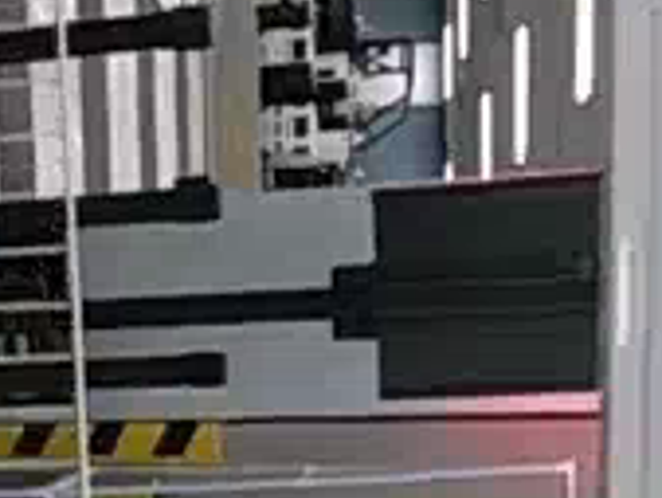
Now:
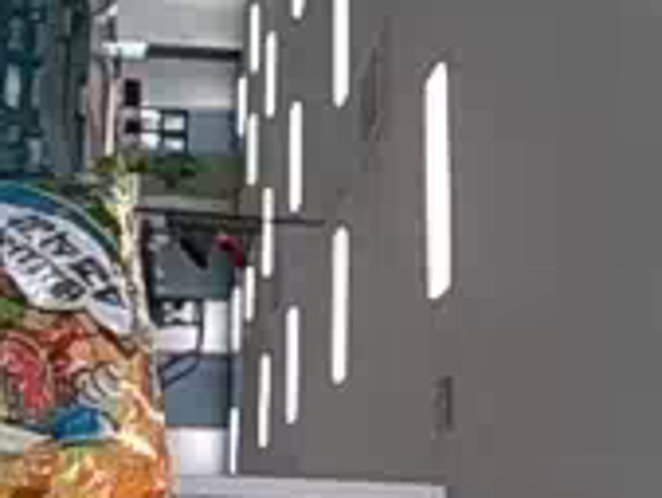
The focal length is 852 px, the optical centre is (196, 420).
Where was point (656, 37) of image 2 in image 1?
out of view
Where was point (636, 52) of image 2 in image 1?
out of view
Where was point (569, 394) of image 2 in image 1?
out of view
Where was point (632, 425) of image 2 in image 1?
out of view
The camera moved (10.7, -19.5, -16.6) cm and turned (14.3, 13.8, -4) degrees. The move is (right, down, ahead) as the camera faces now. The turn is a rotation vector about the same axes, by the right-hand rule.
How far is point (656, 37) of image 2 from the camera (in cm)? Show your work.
Same point in image 1: out of view, so can't triangulate
Estimated depth: about 255.0 cm
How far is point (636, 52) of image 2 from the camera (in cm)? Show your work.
Same point in image 1: out of view, so can't triangulate
Estimated depth: about 265.9 cm
